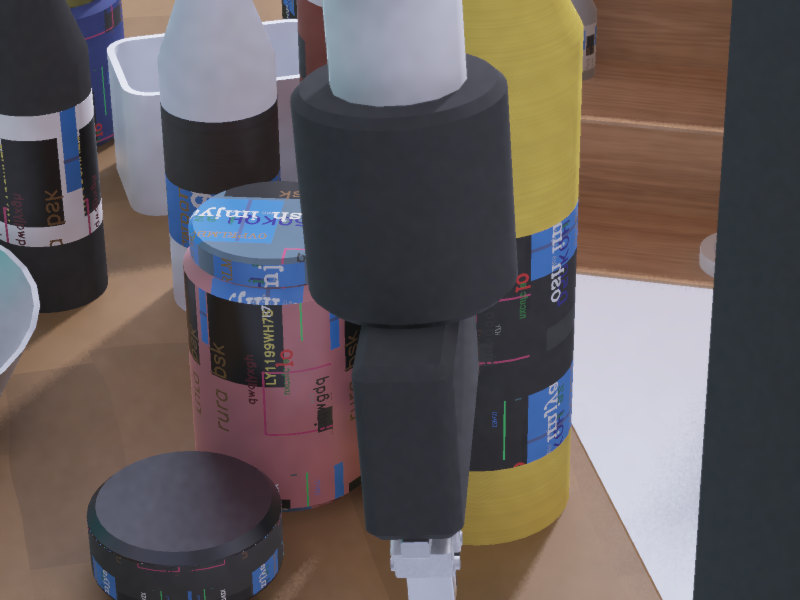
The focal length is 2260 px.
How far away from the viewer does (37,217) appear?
46.19 inches

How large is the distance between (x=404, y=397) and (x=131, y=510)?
325mm

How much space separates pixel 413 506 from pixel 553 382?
0.297m

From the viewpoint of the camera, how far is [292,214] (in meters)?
1.009

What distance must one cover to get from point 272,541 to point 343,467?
0.222 ft

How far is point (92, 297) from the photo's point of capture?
1211 mm

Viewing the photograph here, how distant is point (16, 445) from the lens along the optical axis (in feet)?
3.581

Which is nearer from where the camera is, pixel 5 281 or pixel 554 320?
pixel 554 320

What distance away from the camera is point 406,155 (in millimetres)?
679

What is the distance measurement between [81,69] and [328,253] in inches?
18.89

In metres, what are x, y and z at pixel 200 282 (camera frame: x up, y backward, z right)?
(0.008, -0.994, -0.088)

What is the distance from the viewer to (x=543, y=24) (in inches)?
35.80

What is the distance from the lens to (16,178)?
1163 mm

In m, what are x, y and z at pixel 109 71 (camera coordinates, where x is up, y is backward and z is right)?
(0.133, -1.315, -0.169)

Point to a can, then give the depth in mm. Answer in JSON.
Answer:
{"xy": [186, 529], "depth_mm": 970}

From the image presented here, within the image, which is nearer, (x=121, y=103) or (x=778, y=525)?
(x=121, y=103)

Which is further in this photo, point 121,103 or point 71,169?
point 121,103

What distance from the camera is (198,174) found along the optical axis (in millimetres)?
1152
